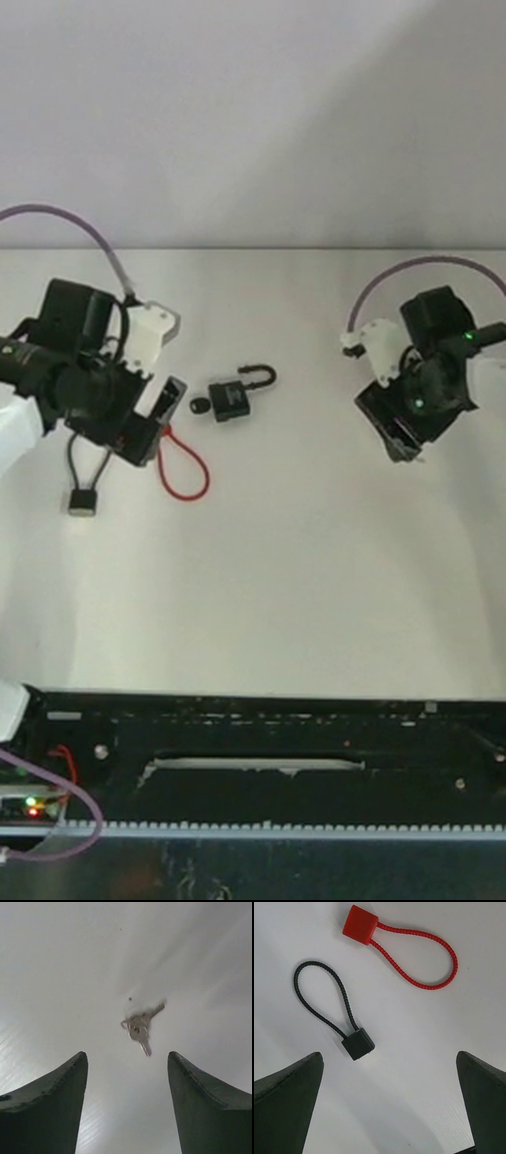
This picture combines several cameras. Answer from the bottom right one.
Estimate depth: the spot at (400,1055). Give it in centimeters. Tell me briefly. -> About 31.4cm from the camera.
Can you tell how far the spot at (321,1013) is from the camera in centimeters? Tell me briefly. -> About 30.9cm.
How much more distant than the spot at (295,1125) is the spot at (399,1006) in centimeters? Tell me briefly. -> Estimated 18.4cm.
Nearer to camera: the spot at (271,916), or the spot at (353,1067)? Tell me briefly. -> It looks like the spot at (271,916) is nearer.
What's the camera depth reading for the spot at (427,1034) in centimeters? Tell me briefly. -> About 29.9cm from the camera.
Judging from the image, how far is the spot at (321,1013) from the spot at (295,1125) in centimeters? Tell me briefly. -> It comes to 21.5cm.
